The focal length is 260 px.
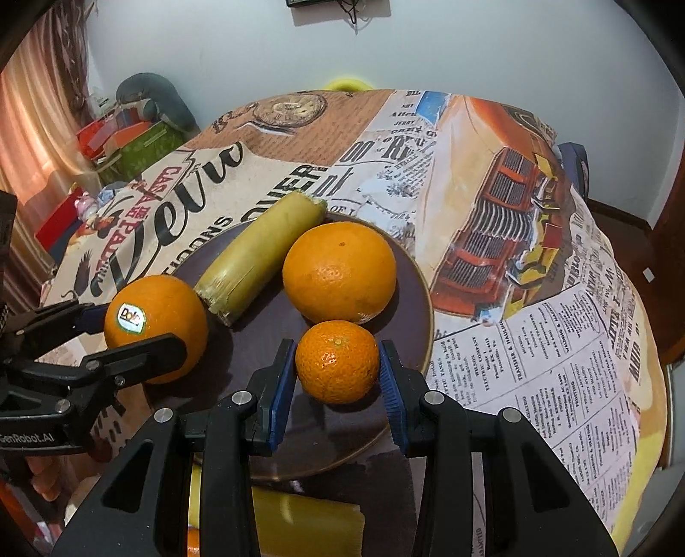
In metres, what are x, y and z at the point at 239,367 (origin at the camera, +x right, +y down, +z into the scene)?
(-0.059, 0.052, 0.151)

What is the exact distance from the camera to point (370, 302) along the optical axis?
0.133 m

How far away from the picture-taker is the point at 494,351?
0.133 metres

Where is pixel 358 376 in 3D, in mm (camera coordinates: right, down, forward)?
(10, 38, 104)

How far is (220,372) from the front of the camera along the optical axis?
0.149 meters

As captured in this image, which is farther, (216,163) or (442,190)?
(216,163)

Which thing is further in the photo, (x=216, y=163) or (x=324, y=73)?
(x=324, y=73)

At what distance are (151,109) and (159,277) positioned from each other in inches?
59.82

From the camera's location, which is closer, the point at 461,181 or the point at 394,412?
the point at 394,412

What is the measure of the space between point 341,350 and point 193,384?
0.104 m

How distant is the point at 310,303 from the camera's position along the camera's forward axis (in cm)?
13.8

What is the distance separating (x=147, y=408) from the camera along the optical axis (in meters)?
0.136

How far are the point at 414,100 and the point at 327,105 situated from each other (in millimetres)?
152

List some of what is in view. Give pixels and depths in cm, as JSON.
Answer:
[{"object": "dark round plate", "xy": [411, 282], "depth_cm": 15.6}, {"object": "small mandarin", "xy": [338, 362], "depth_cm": 10.4}, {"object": "cushion", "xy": [168, 94], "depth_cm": 93.1}, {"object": "large Dole orange", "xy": [156, 321], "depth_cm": 11.1}]

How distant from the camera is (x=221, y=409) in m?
0.070

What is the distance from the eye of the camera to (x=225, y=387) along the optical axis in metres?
0.142

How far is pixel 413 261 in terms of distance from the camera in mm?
164

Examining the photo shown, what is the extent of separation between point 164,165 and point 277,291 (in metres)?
0.365
